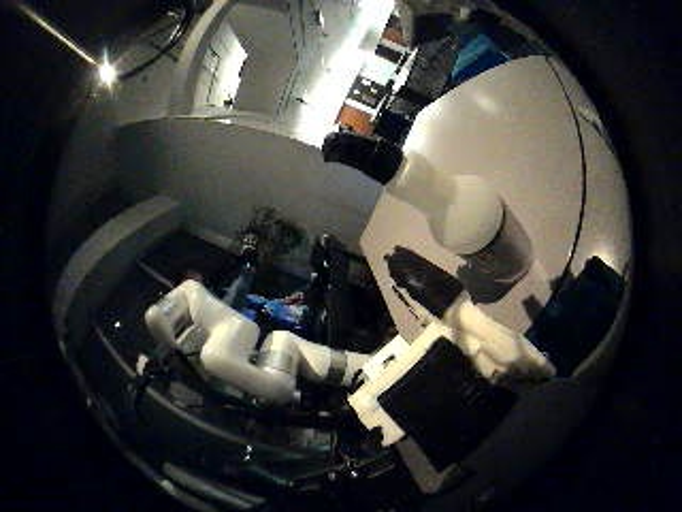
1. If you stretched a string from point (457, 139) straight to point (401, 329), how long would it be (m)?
0.53
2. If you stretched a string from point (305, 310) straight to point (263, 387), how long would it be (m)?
0.83
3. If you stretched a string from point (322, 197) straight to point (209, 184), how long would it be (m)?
1.74
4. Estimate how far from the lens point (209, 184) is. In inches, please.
74
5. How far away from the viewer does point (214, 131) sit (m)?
1.41
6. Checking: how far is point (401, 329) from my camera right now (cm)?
33
